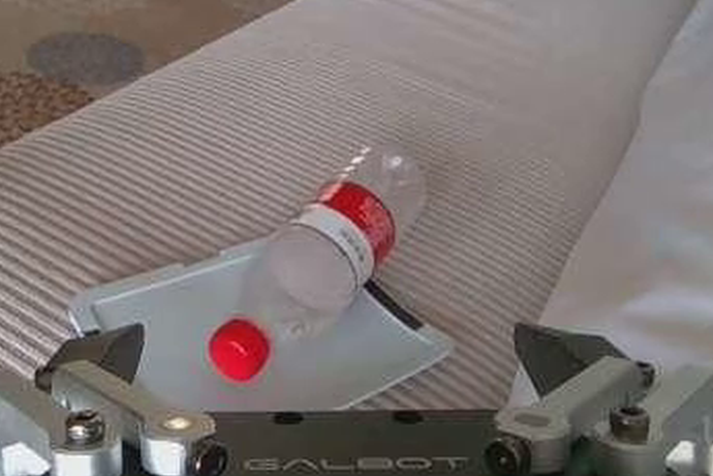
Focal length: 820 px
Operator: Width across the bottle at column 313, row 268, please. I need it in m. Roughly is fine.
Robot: about 0.06 m
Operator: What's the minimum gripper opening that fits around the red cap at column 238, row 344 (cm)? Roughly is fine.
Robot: about 3 cm
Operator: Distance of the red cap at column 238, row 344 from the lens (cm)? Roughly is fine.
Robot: about 45 cm
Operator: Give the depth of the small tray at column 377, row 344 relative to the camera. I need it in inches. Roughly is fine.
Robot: about 20 in
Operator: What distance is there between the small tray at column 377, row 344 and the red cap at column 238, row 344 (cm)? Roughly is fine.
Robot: about 10 cm
